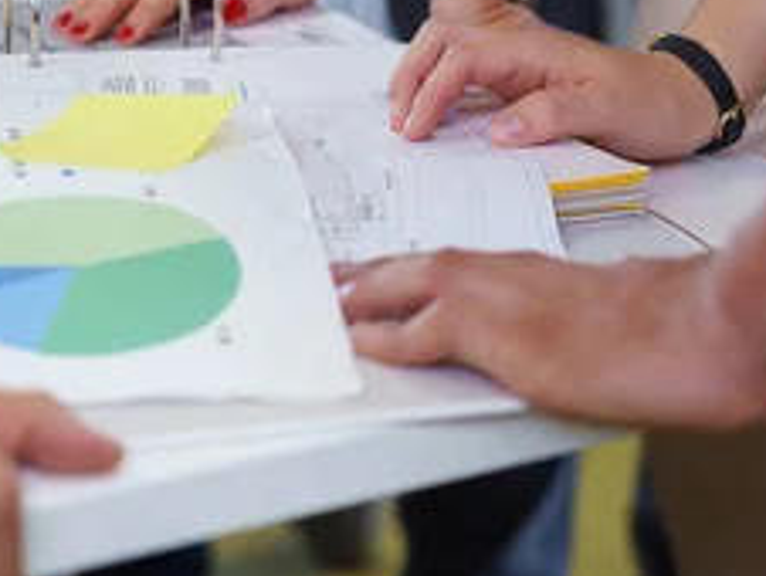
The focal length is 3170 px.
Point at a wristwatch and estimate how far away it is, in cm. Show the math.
Location: (716, 89)
Opposite edges: (669, 32), (740, 140)
Size in pixels = sqrt((740 - 669)**2 + (140 - 32)**2) = 129 px
Actual size ~ 5.3 cm
Depth = focal length * actual size / size in pixels = 3170 * 5.3 / 129 = 130.2 cm
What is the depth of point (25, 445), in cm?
99.8
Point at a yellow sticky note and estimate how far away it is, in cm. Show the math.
Location: (127, 130)
Opposite edges: (1, 150), (232, 110)
Size in pixels = sqrt((232 - 1)**2 + (150 - 110)**2) = 234 px
Actual size ~ 9.0 cm
Depth = focal length * actual size / size in pixels = 3170 * 9.0 / 234 = 121.9 cm
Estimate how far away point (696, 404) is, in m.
1.055
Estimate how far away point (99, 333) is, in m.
1.070
